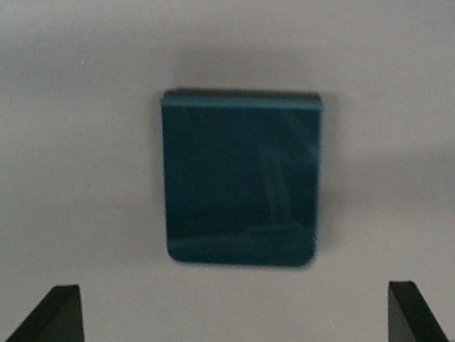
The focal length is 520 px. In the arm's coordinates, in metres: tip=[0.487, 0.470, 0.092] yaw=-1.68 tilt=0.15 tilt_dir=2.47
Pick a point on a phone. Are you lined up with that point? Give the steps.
Phone: at (241, 177)
Where the gripper would land: (256, 198)
Error right in the picture ≈ -0.006 m
Error up in the picture ≈ 0.010 m
Picture right, in the arm's axes = (cos(yaw), sin(yaw)) = (cos(-1.68), sin(-1.68)) = (-0.109, -0.994)
Picture up, in the arm's axes = (-sin(yaw), cos(yaw)) = (0.994, -0.109)
Move = error right * picture right + error up * picture up = -0.006 * (-0.109, -0.994) + 0.010 * (0.994, -0.109) = (0.011, 0.005) m
New position = tip + move = (0.487, 0.470) + (0.011, 0.005) = (0.498, 0.475) m
Length of the move = sqrt(0.011^2 + 0.005^2) = 0.012 m
Lined up (within 0.02 m)? 0.012 < 0.02, so yes
